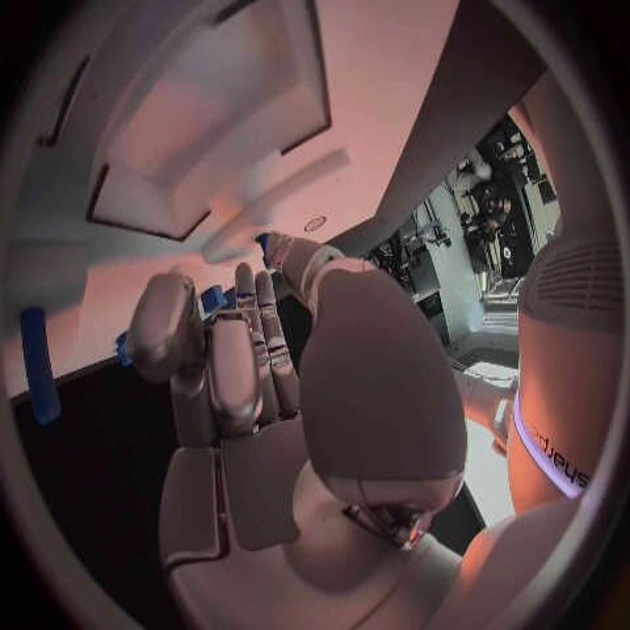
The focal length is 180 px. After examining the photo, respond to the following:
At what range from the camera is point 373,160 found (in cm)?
10.2

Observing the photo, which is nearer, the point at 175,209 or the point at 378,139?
the point at 175,209

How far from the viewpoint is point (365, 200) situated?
16.6 centimetres

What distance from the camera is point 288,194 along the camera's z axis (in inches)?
3.72

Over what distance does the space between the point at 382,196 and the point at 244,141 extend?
0.604ft

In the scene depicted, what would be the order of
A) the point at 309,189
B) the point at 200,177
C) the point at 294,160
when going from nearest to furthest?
the point at 200,177
the point at 294,160
the point at 309,189

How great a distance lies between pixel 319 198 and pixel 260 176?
0.056 metres

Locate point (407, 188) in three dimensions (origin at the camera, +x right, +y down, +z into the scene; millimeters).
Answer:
(123, -128, 181)

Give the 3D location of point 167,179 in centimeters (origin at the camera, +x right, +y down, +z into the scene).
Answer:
(-4.0, -3.0, 3.3)

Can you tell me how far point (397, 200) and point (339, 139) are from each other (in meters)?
0.182

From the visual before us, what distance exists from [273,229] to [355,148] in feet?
0.235

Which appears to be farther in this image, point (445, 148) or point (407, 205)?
point (407, 205)

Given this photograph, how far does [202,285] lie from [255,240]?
0.067m

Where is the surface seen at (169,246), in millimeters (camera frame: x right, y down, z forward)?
(-81, -32, 80)

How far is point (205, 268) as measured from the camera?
12.5 cm

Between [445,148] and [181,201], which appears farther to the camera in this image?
[445,148]

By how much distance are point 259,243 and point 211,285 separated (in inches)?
2.69

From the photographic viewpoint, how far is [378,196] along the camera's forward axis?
0.559ft

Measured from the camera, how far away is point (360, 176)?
4.61 inches

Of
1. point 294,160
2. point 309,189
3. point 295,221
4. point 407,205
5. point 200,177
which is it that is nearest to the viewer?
point 200,177

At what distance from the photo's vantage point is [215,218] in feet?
0.280

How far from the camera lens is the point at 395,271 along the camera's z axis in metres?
0.629

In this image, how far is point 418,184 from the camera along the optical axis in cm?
18.0
